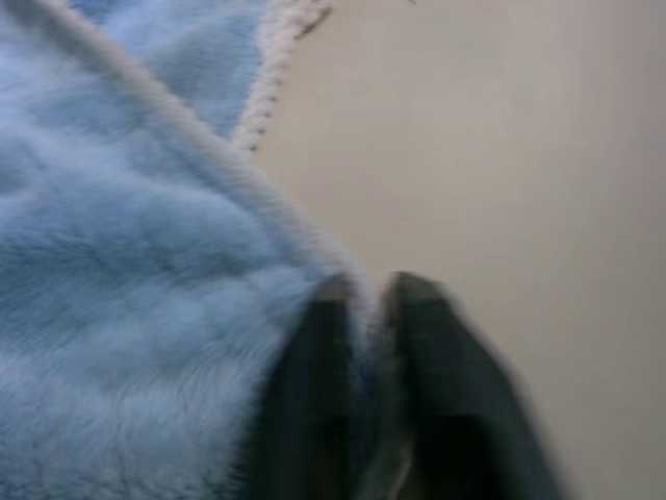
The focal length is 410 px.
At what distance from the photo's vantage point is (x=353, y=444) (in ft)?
0.25

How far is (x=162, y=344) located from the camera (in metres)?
0.09

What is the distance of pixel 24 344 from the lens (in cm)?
9.5

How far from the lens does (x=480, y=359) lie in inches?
2.76

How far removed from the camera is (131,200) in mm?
105

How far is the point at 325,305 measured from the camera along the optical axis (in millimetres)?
83

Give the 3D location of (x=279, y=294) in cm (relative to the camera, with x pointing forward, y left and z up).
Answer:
(9.6, 1.3, -1.0)

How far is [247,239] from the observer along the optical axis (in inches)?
3.98

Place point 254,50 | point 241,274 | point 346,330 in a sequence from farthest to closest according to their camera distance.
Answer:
point 254,50, point 241,274, point 346,330

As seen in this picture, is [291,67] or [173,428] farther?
[291,67]

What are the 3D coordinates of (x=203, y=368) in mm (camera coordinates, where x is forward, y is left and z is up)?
(90, 29, -25)

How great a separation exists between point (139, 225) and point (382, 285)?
0.202ft

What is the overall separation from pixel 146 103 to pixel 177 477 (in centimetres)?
10.2

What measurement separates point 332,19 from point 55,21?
96 mm

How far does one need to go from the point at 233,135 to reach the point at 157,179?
25 mm

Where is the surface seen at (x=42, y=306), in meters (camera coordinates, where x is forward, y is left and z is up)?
(0.098, 0.071, -0.013)

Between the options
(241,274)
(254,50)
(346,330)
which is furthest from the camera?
(254,50)

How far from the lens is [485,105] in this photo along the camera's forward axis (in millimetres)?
118

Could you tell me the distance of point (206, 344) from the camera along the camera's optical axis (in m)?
0.09

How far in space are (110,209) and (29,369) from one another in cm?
4.1

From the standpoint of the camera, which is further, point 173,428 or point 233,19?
point 233,19

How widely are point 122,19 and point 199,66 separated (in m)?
0.05
